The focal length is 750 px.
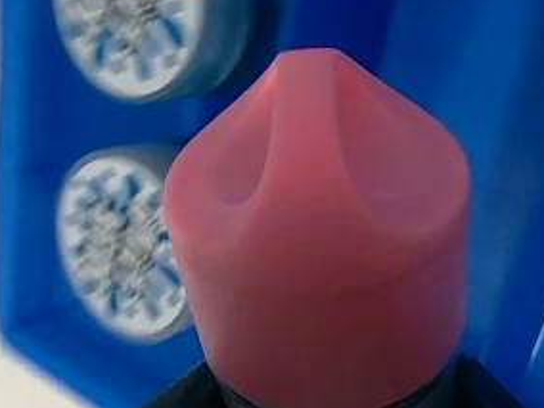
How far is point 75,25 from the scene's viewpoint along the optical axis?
0.23m

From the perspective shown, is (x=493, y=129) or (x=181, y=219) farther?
(x=493, y=129)

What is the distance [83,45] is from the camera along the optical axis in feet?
0.77

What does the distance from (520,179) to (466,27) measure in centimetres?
5.0

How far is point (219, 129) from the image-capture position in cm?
10.8

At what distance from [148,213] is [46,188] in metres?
0.05

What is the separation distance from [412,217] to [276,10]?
14.5cm

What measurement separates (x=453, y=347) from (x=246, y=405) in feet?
0.11

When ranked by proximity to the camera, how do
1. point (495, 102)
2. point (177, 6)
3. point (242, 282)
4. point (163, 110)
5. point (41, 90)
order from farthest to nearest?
point (163, 110)
point (41, 90)
point (495, 102)
point (177, 6)
point (242, 282)

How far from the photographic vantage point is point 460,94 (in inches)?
9.40

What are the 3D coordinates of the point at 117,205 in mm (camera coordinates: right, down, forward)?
(-47, 1, 240)

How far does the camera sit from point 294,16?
21.2cm

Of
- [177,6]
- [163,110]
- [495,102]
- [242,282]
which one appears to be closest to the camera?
[242,282]

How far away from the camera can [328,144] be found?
0.09 m

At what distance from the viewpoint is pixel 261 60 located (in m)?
0.23

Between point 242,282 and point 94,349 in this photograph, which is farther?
point 94,349

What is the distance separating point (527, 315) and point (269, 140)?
0.525ft

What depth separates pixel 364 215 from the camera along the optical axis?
92 mm

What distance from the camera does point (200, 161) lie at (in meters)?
0.11

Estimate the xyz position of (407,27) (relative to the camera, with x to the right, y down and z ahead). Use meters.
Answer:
(0.044, -0.057, 0.245)

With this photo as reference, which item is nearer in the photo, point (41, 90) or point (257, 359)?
point (257, 359)

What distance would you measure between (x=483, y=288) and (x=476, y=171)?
3.9 cm

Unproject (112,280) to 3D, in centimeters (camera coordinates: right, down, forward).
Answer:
(-5.1, 2.5, 24.9)
